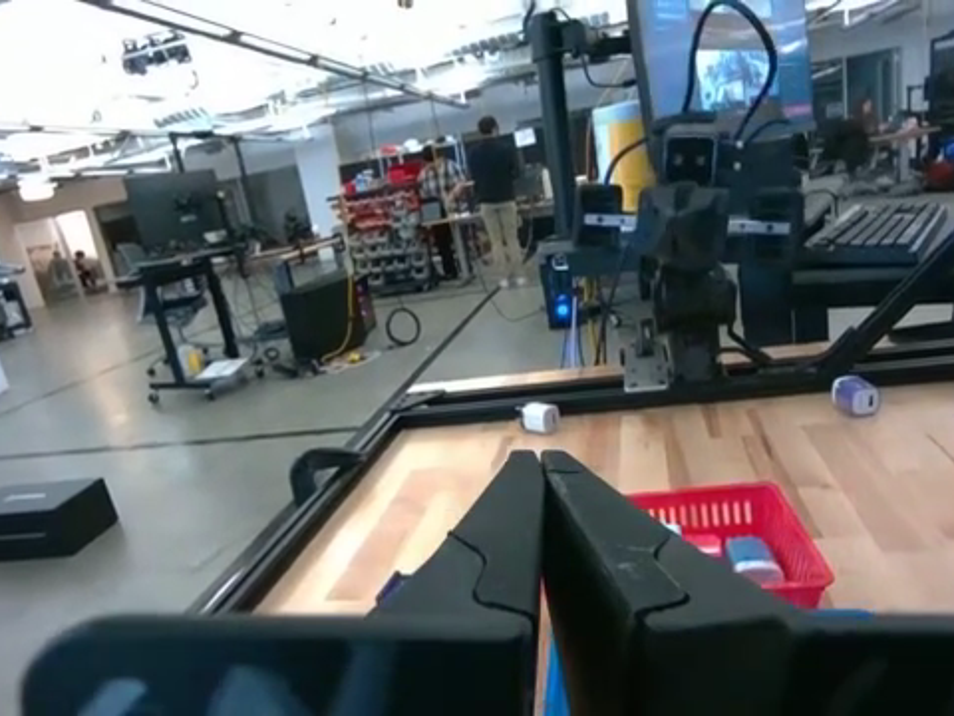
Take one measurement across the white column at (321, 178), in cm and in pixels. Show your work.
Physical size ≈ 72.0 cm
Endpoints: (312, 135), (332, 225)
Size in pixels = √((332 - 312)² + (225 - 135)²) = 92 px
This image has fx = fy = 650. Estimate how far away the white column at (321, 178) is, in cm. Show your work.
Depth = focal length × physical size / size in pixels = 650 × 72.0 / 92 = 508.7 cm
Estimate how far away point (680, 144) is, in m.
0.557
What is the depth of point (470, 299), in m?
5.174
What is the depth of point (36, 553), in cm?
250.9
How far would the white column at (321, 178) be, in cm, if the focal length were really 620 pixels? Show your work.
Depth = focal length × physical size / size in pixels = 620 × 72.0 / 92 = 485.2 cm
